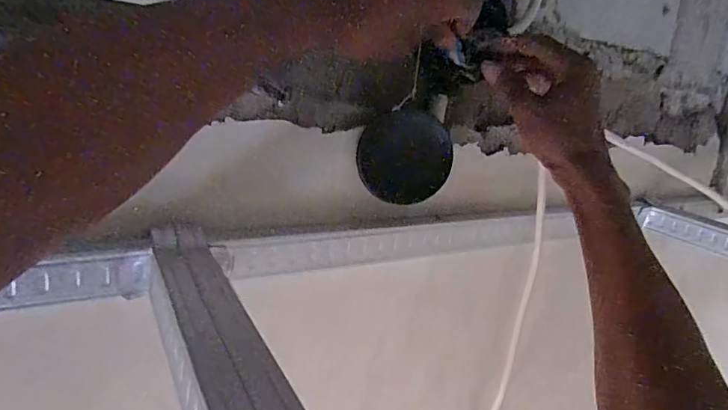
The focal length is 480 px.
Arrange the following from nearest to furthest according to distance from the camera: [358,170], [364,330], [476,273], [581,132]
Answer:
[581,132] < [358,170] < [364,330] < [476,273]

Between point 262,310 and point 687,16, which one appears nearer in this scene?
point 262,310

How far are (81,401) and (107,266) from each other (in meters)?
0.110

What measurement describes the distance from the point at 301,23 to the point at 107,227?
19.3 cm

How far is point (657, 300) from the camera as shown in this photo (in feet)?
0.957

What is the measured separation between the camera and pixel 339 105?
1.253ft

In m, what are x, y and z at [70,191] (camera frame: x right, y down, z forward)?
(-0.176, -0.008, 0.302)

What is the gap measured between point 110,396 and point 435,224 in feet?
0.948

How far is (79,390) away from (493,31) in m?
0.416

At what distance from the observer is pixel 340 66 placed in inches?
14.73

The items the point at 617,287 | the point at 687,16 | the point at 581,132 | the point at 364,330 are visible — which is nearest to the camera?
the point at 617,287

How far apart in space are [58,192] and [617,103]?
576 millimetres

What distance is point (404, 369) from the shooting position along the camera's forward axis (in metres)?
0.505

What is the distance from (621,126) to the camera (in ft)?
1.925

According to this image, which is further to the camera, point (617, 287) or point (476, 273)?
point (476, 273)

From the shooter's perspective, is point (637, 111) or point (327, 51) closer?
point (327, 51)

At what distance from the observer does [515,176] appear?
1.590 feet

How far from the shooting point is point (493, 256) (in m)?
0.501

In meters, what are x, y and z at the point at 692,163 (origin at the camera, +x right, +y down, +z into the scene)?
(0.486, -0.061, 0.679)

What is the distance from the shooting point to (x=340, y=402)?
465mm

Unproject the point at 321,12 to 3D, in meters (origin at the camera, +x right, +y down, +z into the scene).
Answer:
(-0.032, -0.146, 0.360)

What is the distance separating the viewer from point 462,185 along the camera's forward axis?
453 millimetres

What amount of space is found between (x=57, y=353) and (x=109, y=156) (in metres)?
0.133
